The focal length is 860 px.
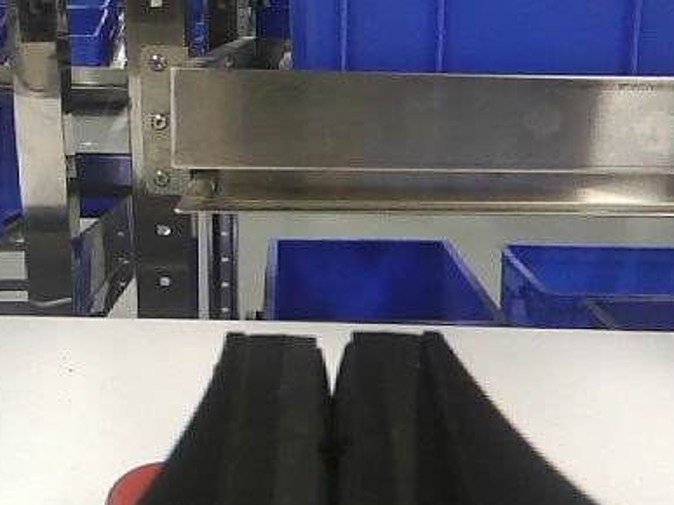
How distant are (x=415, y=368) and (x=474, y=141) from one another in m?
0.497

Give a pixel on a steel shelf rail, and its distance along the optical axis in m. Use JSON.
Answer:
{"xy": [528, 143], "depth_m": 0.592}

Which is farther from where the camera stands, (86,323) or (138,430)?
(86,323)

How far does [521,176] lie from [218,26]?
77.3 cm

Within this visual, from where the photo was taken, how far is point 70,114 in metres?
0.698

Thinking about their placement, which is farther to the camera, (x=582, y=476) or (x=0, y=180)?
(x=0, y=180)

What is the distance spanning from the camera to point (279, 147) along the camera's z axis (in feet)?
1.925

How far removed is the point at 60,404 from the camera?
1.720 feet

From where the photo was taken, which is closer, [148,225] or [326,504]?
[326,504]

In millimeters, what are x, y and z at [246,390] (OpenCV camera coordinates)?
(-10, 16, 100)

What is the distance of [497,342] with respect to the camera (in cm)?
59.5

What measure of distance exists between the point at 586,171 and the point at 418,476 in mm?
543

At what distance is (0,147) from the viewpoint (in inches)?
38.13

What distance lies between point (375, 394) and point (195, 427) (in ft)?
0.069

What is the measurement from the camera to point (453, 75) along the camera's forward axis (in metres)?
0.577

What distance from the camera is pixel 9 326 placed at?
60.9 cm

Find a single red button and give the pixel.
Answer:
(134,490)

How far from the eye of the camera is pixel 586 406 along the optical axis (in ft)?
1.743

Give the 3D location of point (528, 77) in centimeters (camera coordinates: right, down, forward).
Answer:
(13.1, -11.9, 58.0)
